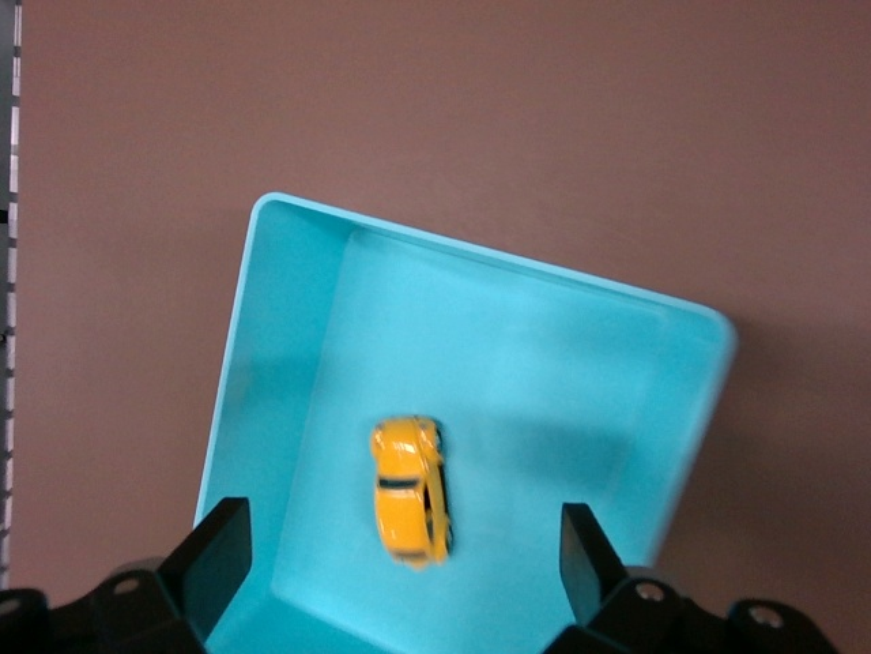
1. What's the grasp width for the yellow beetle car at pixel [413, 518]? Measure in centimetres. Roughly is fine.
roughly 5 centimetres
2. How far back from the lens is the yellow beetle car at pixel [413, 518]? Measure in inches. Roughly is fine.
roughly 14 inches
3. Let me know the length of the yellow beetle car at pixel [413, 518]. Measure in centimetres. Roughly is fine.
roughly 11 centimetres
